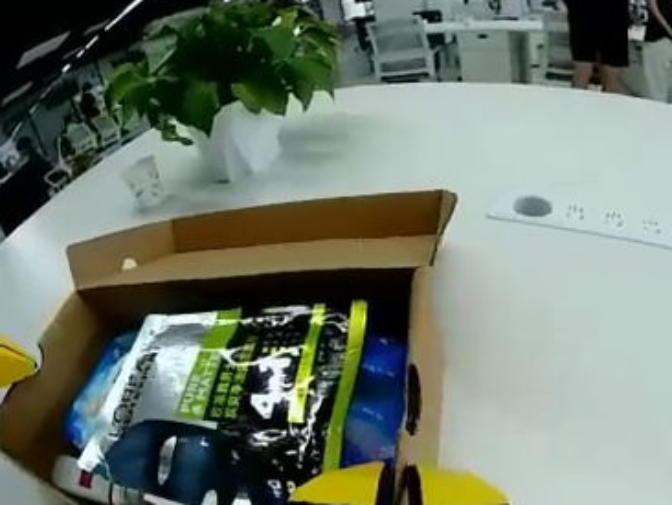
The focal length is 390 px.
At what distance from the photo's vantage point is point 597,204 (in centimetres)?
34.2

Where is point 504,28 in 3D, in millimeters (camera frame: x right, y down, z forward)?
(1156, -1692, 2326)

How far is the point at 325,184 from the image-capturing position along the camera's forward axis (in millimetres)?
522

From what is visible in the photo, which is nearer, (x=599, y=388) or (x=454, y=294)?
(x=599, y=388)

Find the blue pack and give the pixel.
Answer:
(103, 382)

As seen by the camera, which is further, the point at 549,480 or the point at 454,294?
the point at 454,294

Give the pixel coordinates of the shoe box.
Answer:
(425, 364)

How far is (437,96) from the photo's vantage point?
794 mm

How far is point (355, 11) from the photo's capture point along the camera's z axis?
191.22 inches

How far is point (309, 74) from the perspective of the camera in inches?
20.77

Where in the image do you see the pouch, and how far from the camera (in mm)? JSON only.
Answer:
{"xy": [243, 399], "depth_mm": 171}

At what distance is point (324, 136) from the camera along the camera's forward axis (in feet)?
2.308

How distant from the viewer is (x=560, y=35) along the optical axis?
2106 mm

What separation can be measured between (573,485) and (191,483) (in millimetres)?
192

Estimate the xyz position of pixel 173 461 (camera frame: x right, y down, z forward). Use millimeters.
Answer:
(-81, 96, 154)

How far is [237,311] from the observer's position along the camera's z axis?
0.731 feet

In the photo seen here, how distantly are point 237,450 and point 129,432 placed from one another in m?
0.075

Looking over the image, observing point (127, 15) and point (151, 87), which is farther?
point (127, 15)

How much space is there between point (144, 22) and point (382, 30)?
13.717 ft

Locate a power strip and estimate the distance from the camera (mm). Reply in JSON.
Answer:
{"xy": [621, 226], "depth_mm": 304}

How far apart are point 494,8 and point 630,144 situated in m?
4.983
